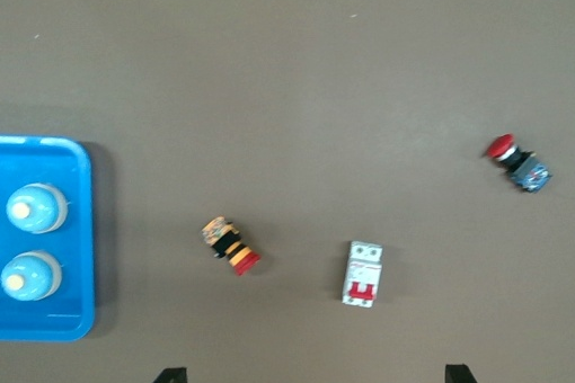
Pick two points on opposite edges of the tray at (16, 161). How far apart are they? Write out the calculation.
Real span ≈ 26.3 cm
Opposite edges: (38, 136), (38, 340)
Apparent span = 340 - 136 = 204 px
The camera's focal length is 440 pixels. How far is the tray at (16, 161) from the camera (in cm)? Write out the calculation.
Distance = focal length * real span / apparent span = 440 * 26.3 / 204 = 56.7 cm
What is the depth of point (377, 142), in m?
0.571
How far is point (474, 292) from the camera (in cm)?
59.2
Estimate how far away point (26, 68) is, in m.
0.556
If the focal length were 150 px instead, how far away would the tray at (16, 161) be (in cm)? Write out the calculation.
Distance = focal length * real span / apparent span = 150 * 26.3 / 204 = 19.3 cm
